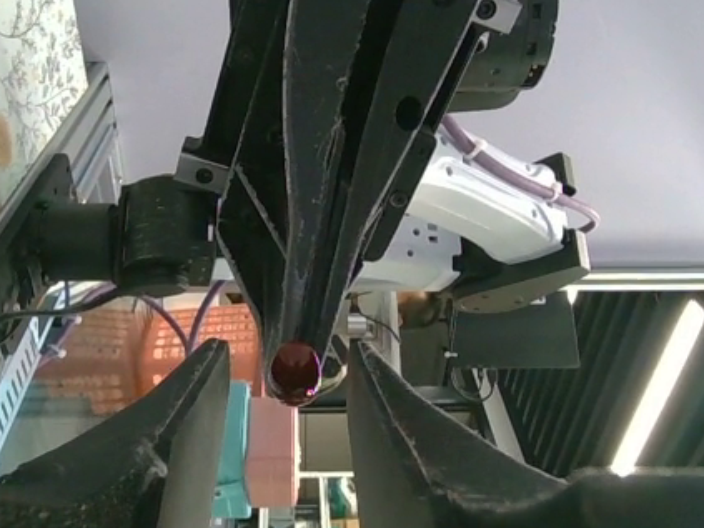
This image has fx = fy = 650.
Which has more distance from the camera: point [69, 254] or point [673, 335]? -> point [673, 335]
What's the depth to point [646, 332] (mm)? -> 3509
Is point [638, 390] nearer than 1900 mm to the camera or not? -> no
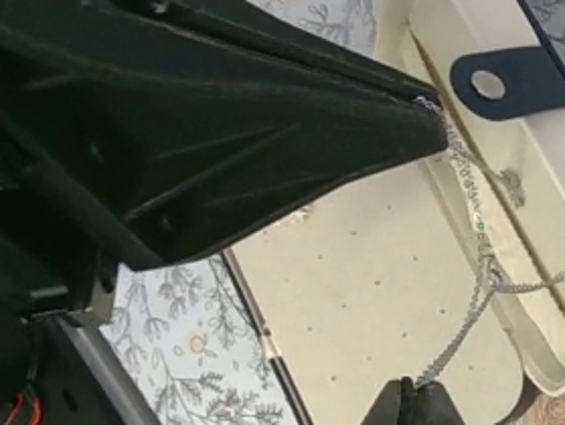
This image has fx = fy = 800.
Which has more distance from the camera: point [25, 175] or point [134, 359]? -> point [134, 359]
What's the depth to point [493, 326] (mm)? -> 308
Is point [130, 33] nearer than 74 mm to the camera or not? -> no
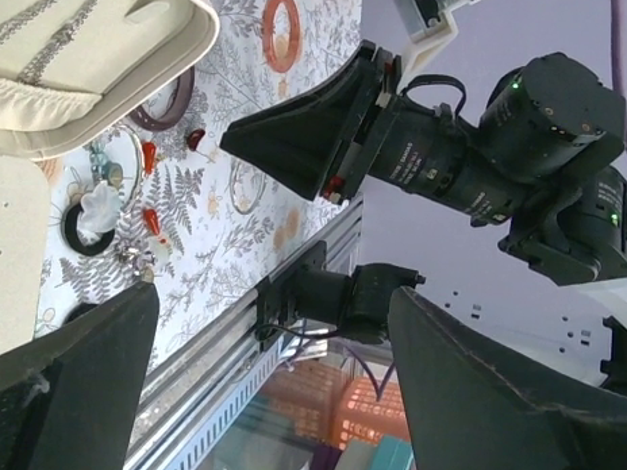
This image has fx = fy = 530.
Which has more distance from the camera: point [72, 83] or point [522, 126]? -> point [522, 126]
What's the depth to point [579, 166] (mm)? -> 327
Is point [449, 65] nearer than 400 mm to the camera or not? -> no
